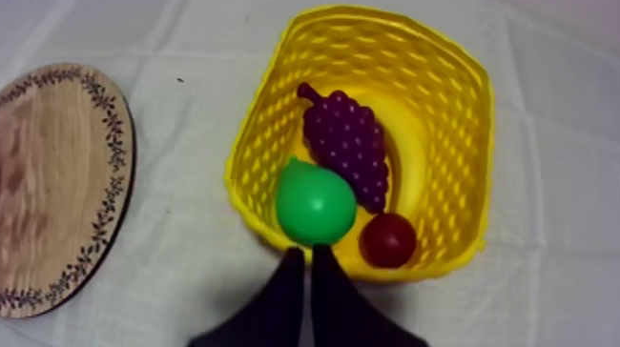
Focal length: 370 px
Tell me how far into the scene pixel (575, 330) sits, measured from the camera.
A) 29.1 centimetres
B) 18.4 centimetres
A)
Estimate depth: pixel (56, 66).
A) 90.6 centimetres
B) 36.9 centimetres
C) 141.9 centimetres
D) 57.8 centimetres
B)
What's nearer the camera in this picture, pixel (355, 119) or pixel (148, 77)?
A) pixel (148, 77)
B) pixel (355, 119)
B)
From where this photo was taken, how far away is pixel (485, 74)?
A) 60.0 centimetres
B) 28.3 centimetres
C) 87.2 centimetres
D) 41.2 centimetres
B)
